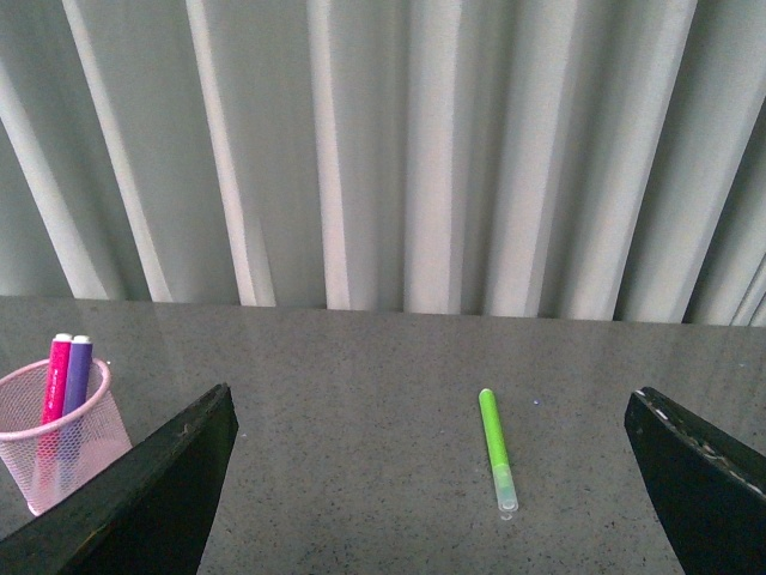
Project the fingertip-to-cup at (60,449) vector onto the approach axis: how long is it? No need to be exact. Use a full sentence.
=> The gripper's remaining advance to be level with the cup at (60,449) is 15cm.
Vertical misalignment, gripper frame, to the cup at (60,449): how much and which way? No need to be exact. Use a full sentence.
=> Relative to where the jaws point in the wrist view, the cup at (60,449) is 19cm down.
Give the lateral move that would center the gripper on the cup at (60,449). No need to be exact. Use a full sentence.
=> The side-to-side move that centers the gripper on the cup at (60,449) is 23cm left.
